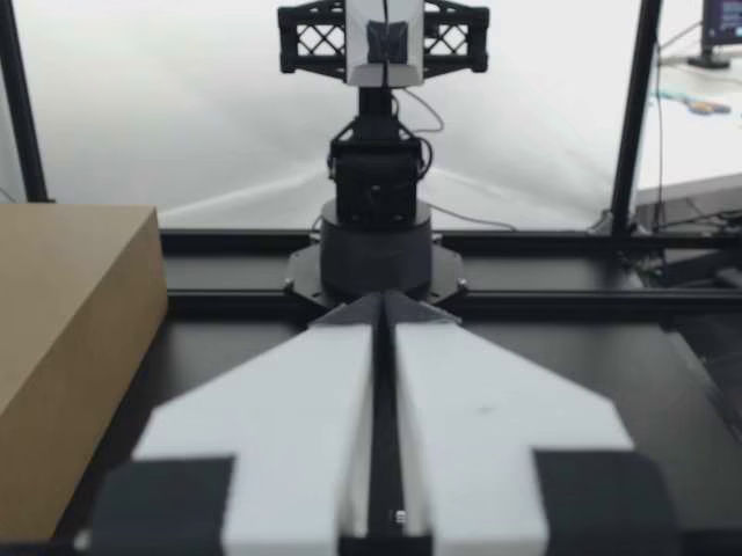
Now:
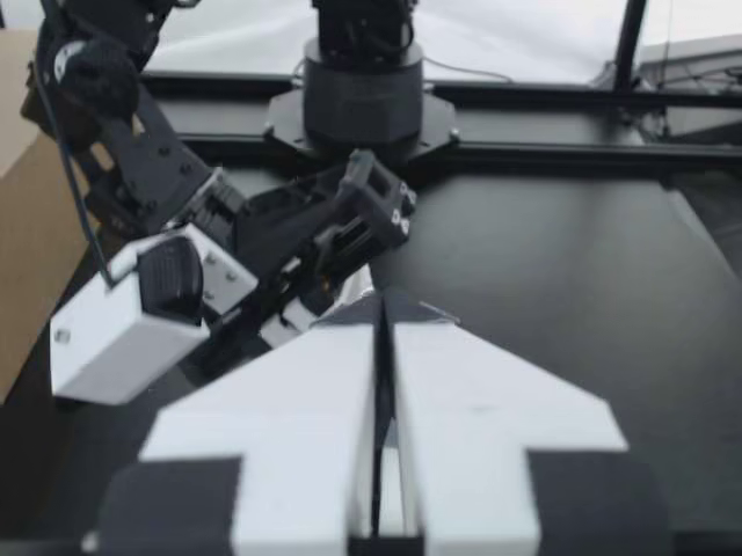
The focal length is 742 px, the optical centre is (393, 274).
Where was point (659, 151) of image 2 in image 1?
[658, 295]
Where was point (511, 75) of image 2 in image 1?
[515, 224]
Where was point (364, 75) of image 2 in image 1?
[377, 235]
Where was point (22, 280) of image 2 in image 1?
[60, 443]
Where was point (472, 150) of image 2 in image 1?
[480, 298]
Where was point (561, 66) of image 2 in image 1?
[561, 214]
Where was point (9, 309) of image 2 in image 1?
[47, 472]
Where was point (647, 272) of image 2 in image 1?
[653, 416]
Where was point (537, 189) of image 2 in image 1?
[543, 335]
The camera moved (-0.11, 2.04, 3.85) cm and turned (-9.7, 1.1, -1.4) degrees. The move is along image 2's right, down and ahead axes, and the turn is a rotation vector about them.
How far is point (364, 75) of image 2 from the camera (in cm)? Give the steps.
Same point in image 1: (377, 235)
Lens distortion: small
With the camera's turn undone = (377, 235) rotated by (9.7, -1.1, 1.4) degrees = (365, 106)
Shift in y = 106 - 75 = 31 px
Pixels from centre = 106 - 274 = -168 px
Depth = (focal length · move down - pixels from centre · move ahead) / shift = (742 · 2.04 - (-168) · 3.85) / 31 = (1513.68 - (-646.8)) / 31 = 2160.48 / 31 = 69.7 cm
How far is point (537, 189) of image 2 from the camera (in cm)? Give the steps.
Same point in image 1: (543, 335)
Lens distortion: small
With the camera's turn undone = (543, 335) rotated by (9.7, -1.1, 1.4) degrees = (528, 213)
Shift in y = 213 - 189 = 24 px
Pixels from centre = 213 - 274 = -61 px
Depth = (focal length · move down - pixels from centre · move ahead) / shift = (742 · 2.04 - (-61) · 3.85) / 24 = (1513.68 - (-234.85)) / 24 = 1748.53 / 24 = 72.9 cm
